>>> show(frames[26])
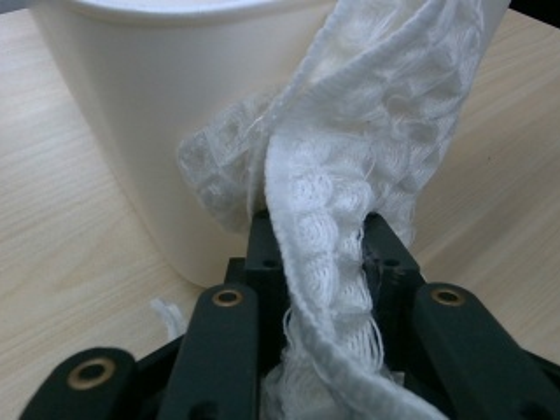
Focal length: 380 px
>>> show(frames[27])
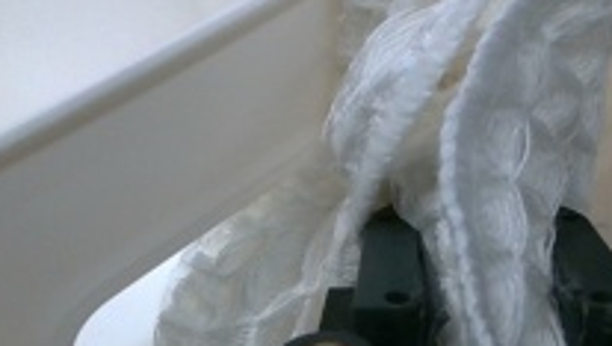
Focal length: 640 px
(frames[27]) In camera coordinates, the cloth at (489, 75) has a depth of 3.4 inches.
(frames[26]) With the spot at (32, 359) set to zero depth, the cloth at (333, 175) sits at -3.4 inches.
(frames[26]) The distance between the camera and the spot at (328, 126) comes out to 3.7 inches.
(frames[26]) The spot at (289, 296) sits 3.1 inches from the camera.
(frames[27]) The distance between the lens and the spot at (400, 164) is 3.9 inches.
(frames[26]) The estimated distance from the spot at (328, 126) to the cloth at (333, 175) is 0.5 inches.
